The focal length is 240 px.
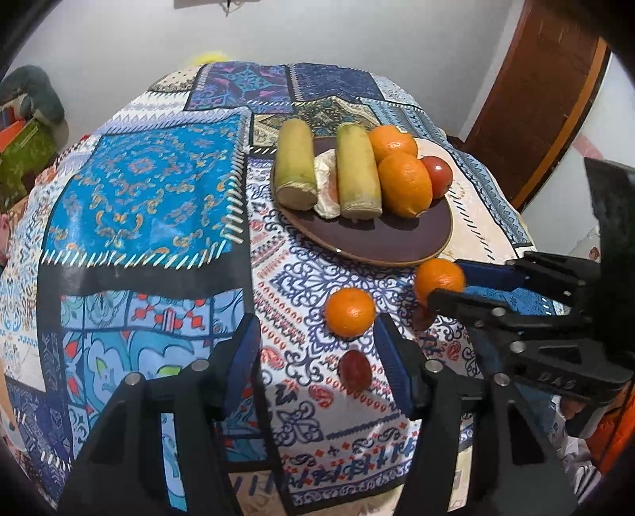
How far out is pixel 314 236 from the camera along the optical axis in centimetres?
18.2

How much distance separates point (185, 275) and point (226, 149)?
15.0 cm

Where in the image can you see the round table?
[139, 179]

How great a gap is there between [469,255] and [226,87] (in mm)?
459

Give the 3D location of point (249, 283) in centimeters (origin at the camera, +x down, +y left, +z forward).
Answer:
(1.8, 4.6, 15.7)

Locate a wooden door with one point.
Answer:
[548,87]

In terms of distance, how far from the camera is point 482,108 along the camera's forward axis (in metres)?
1.44

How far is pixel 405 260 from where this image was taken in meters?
0.18

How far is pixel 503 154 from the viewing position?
1426 mm

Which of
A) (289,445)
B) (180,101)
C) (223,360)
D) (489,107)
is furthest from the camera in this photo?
(489,107)

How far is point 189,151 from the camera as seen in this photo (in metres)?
0.25

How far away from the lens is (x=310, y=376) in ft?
0.45

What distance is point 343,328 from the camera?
0.15m

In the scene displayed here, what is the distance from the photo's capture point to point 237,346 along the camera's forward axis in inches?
3.38

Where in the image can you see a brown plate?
(397, 238)

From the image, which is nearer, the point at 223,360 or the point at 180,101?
the point at 223,360

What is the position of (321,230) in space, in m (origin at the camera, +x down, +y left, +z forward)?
(-0.021, -0.002, 0.198)

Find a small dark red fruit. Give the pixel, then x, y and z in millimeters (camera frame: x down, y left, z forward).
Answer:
(355,371), at (69, -22, 133)

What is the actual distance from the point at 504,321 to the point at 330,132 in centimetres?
33.3

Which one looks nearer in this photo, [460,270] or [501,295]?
[460,270]

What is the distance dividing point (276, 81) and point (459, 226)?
1.487ft
